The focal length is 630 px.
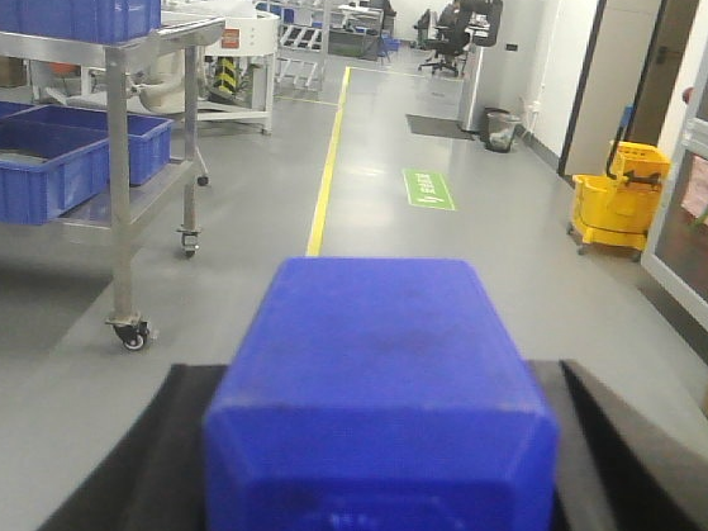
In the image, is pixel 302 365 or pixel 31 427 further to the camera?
pixel 31 427

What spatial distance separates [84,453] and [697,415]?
68.70 inches

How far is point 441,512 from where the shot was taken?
0.223ft

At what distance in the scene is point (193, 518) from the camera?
0.074 metres

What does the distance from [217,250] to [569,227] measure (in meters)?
1.925

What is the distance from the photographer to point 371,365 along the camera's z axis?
0.084 m

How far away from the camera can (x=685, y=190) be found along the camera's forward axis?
8.371 ft

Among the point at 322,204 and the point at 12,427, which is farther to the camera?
the point at 322,204

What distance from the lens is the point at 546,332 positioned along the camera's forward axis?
2331 mm

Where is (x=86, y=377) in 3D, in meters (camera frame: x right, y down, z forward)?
(-0.717, 0.298, 1.737)

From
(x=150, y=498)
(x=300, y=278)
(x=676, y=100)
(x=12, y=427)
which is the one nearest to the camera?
(x=150, y=498)

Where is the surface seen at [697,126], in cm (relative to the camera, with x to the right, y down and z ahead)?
(139.2, -56.7, 250.4)

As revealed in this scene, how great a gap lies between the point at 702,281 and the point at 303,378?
2.678 metres

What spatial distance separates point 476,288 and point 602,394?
0.086ft

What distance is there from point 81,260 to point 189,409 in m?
2.464

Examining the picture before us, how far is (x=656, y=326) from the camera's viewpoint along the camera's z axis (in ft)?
8.153

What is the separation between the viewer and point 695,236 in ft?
8.082

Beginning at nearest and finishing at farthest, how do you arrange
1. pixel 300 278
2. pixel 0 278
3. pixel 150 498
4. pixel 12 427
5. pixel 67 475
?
pixel 150 498 < pixel 300 278 < pixel 67 475 < pixel 12 427 < pixel 0 278

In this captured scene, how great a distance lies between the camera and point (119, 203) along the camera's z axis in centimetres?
164.1

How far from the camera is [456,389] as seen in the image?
0.077 meters

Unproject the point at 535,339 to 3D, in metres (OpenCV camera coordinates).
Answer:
(0.656, 0.266, 2.282)

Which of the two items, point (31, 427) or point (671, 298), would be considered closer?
point (31, 427)

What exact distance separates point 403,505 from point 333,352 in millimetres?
25
